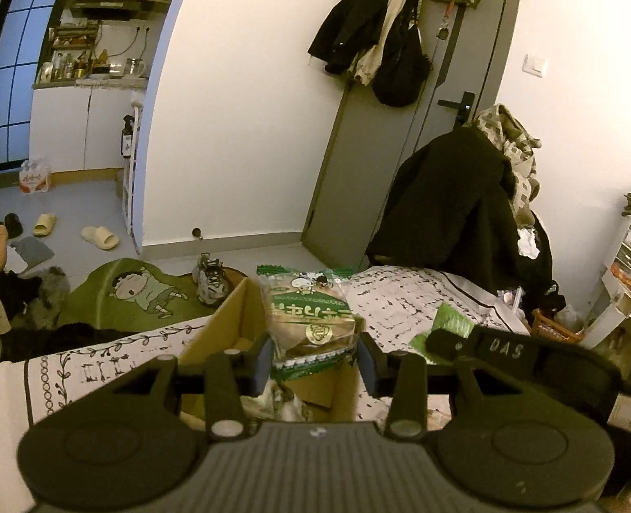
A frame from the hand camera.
- pixel (314, 39) distance from lens: 114.0 centimeters
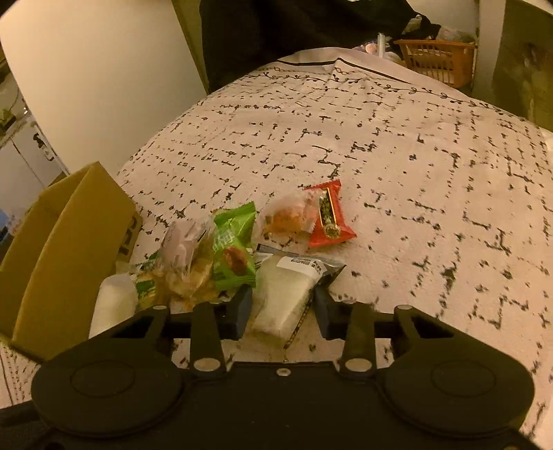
- pixel (164, 190) distance from lens: 29.7 centimeters
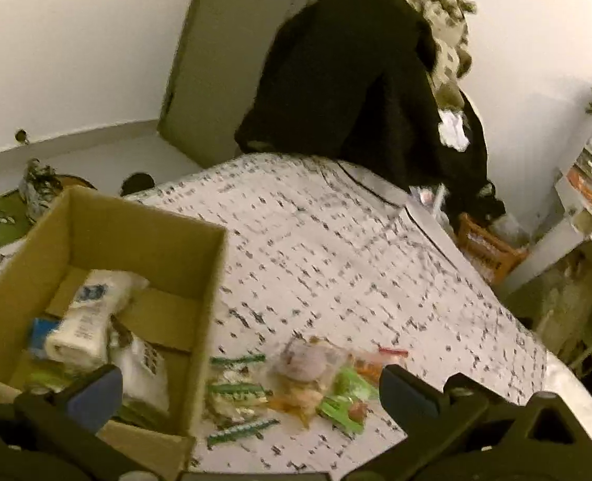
- pixel (555, 83) distance from lens: 77.7 centimeters
